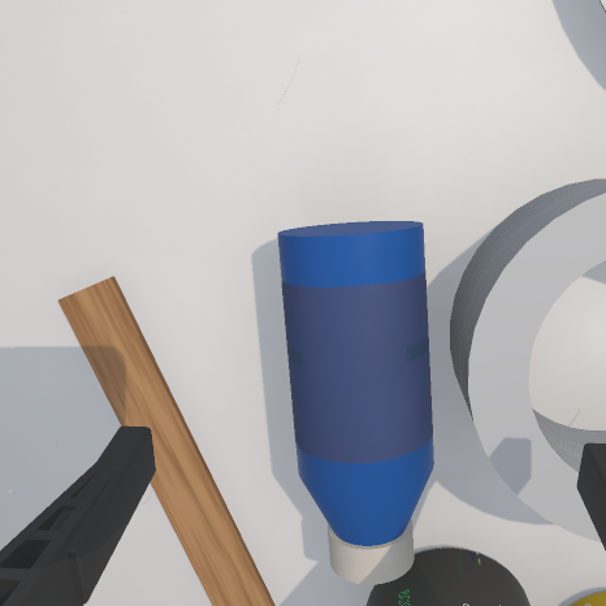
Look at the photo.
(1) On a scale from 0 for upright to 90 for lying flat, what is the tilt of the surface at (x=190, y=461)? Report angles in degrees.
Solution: 89°
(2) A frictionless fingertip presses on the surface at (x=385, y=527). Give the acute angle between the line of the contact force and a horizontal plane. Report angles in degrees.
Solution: 58°
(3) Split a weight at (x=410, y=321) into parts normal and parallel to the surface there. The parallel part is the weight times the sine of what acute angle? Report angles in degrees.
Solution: 47°
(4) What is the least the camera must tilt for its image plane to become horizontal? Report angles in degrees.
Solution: 14°
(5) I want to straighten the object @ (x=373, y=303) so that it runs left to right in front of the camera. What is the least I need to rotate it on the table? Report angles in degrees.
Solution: 85°
